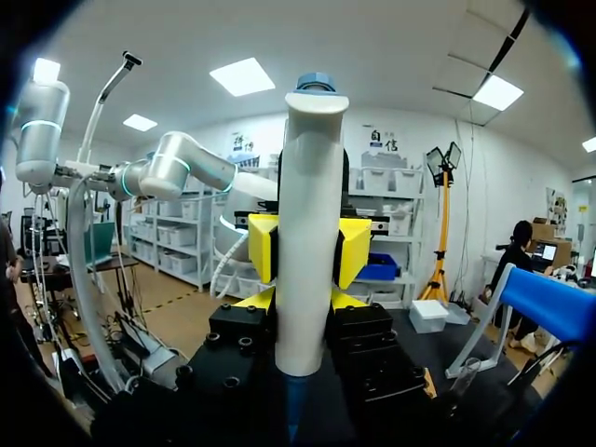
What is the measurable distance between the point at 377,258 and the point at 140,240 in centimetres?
428.3

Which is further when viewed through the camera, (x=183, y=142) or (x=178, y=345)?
(x=178, y=345)

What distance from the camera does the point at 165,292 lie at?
6.449 feet

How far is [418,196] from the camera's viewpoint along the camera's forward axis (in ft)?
5.34

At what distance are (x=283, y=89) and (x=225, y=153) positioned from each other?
1.35 meters

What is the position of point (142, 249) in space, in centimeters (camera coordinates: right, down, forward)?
(-303.3, 60.8, 281.0)

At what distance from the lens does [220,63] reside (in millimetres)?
1493

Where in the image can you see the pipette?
(309, 234)

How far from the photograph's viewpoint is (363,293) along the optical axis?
197.5 centimetres

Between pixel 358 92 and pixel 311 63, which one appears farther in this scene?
pixel 358 92

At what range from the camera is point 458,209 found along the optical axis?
1.90 metres

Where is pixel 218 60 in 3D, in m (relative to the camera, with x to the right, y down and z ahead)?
(-0.872, -1.641, 1.421)

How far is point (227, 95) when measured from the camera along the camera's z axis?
2.15 m

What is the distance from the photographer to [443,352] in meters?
0.32

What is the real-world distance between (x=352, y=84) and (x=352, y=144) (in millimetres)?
785

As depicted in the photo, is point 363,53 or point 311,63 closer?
point 363,53

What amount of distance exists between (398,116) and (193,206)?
2.98 meters

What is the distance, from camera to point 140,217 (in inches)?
120.79
